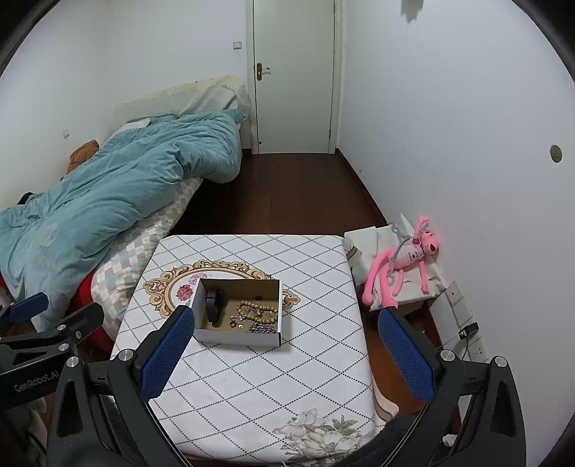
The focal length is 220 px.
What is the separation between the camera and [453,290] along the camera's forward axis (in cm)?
67.3

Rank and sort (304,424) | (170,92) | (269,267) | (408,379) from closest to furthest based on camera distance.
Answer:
(408,379), (304,424), (269,267), (170,92)

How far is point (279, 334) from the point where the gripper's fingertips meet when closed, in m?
0.265

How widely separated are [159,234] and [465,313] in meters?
1.134

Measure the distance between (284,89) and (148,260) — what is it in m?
2.074

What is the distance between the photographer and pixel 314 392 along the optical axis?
0.339 meters

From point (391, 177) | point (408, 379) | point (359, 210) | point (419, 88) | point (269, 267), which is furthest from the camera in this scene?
point (359, 210)

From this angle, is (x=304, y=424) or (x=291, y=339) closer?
(x=304, y=424)

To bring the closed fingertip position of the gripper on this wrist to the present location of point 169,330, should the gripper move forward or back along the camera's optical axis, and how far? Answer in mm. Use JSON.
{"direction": "back", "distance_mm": 48}

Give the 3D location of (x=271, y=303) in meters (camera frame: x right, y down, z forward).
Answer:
(-0.033, 0.134, 0.485)

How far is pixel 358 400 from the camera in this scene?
12.56 inches

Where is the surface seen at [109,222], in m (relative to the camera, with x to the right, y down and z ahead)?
(-0.523, -0.061, 0.498)

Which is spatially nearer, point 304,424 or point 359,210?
point 304,424

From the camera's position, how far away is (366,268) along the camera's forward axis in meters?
0.874

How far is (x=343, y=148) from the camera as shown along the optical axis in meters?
2.129

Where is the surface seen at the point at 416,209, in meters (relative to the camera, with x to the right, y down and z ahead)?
(0.630, -0.163, 0.933)

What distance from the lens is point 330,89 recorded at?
183.6cm

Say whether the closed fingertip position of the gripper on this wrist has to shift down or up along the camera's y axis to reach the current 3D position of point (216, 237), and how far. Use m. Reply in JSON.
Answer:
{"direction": "up", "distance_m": 0.055}

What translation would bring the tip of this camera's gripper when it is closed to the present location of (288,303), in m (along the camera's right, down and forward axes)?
(0.004, 0.097, 0.358)

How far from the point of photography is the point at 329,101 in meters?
1.933

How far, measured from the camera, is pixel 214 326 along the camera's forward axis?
438 millimetres

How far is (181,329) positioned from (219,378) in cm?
35.1

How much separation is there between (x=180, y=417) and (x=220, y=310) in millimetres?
255

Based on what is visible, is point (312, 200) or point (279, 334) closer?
point (279, 334)

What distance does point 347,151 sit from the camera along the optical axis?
6.479ft

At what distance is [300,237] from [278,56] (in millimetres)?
2046

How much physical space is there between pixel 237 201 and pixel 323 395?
1.487m
